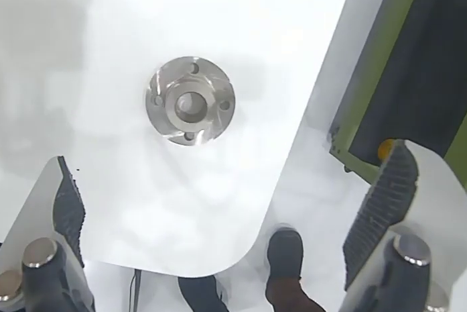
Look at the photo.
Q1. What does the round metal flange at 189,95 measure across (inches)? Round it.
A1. The round metal flange at 189,95 measures 2 inches across.

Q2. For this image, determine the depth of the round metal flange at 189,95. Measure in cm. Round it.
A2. The z-distance from the camera to the round metal flange at 189,95 is 20 centimeters.

